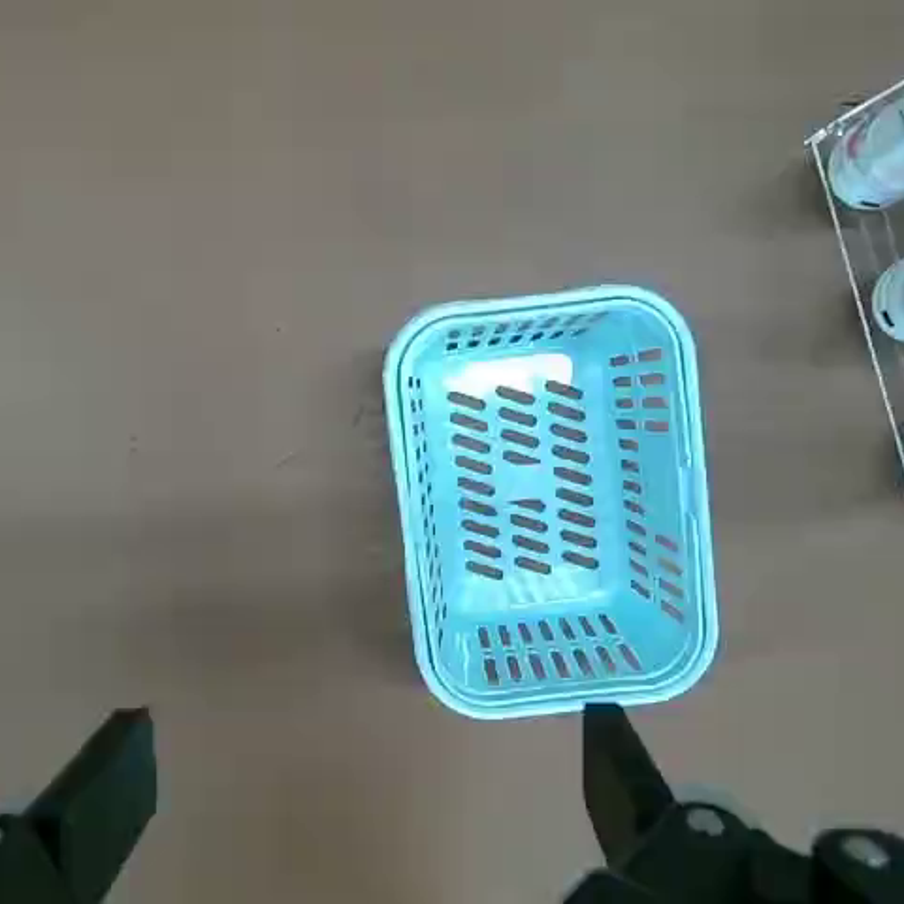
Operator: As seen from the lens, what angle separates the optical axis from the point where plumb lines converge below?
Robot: ~4°
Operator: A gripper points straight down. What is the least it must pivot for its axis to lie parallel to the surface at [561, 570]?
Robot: ~88°
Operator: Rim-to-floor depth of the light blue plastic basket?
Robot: ~15.3 cm
